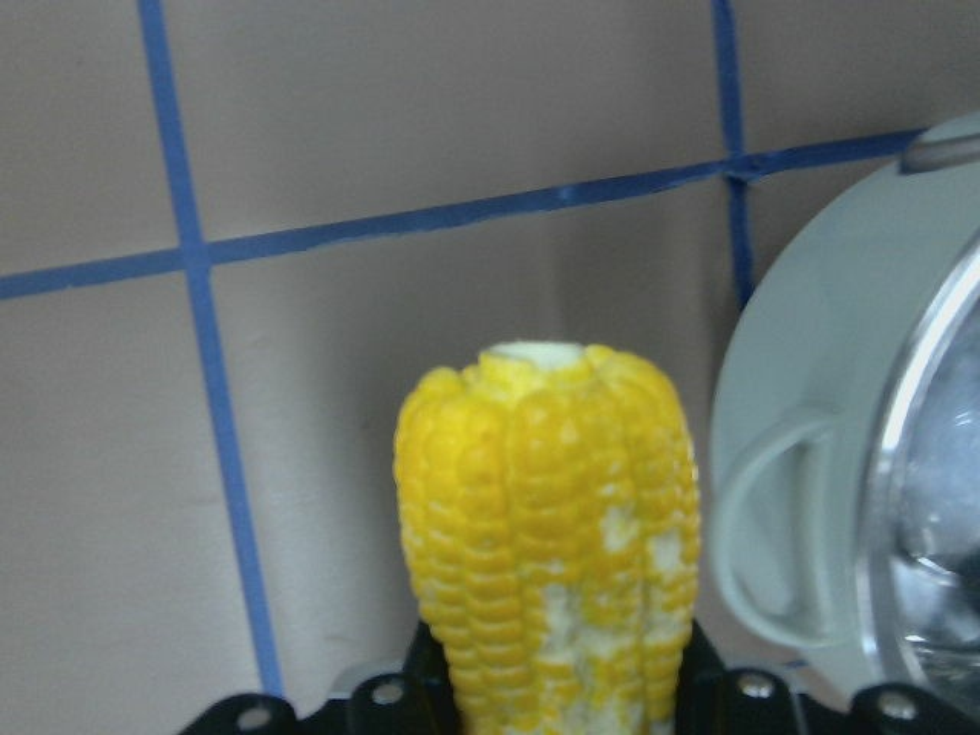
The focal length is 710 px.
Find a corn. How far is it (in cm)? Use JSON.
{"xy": [545, 473], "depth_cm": 10.6}
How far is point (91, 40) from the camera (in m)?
0.298
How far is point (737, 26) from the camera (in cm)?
31.7
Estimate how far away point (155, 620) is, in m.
0.335
